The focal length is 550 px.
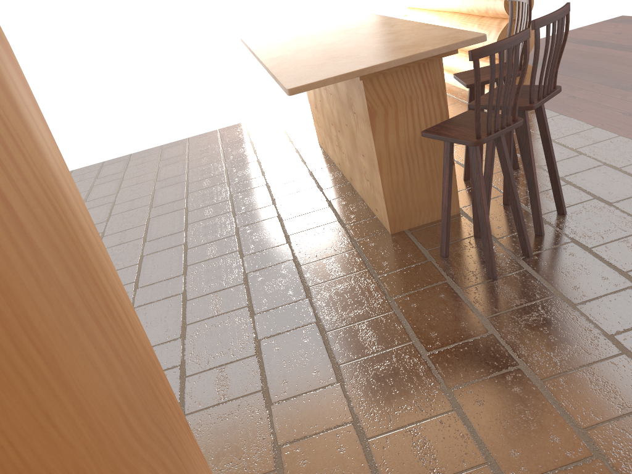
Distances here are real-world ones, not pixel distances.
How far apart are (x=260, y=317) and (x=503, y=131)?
177 centimetres

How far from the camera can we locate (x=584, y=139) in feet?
15.2

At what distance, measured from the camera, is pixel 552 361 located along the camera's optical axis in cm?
253

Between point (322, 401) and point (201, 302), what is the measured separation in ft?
4.54

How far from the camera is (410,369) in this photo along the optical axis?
2.69 meters

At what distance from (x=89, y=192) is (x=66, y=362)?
20.9 feet

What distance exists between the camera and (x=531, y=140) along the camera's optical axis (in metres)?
3.29

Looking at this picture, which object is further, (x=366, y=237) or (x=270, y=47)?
(x=270, y=47)

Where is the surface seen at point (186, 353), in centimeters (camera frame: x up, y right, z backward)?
(-69, -77, -323)

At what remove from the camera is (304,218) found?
14.8 feet

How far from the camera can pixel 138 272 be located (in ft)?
14.2

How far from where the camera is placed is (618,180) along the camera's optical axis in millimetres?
3874

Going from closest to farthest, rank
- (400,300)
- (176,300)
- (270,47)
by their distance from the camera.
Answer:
1. (400,300)
2. (176,300)
3. (270,47)

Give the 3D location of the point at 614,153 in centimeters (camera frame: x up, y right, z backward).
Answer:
(65, 233, -427)

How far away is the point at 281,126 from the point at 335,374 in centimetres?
490

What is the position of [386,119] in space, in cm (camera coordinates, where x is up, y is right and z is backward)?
(77, 46, -357)

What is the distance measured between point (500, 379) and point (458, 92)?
4881mm

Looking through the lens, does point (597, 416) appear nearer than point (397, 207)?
Yes

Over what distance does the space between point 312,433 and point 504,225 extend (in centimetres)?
201

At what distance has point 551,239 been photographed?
3.42m

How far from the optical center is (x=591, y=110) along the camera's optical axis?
5160 mm

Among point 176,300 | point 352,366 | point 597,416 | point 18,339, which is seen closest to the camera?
point 18,339
